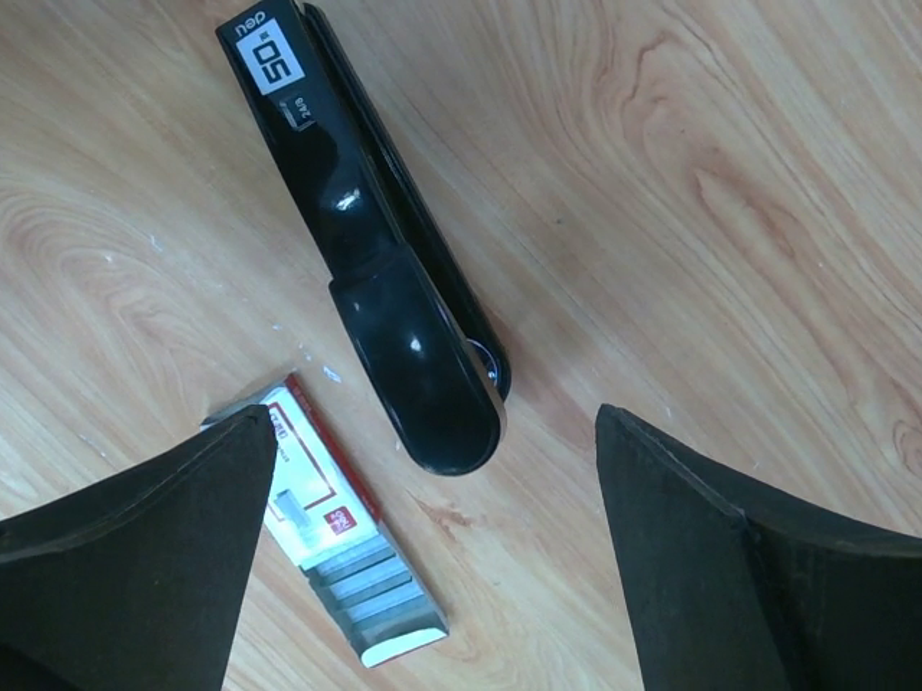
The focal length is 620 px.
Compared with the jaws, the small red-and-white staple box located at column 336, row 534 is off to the left.
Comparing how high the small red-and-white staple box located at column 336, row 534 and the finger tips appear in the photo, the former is lower.
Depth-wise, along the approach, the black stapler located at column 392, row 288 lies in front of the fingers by 34 mm.
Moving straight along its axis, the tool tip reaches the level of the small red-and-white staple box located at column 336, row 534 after 14 mm.
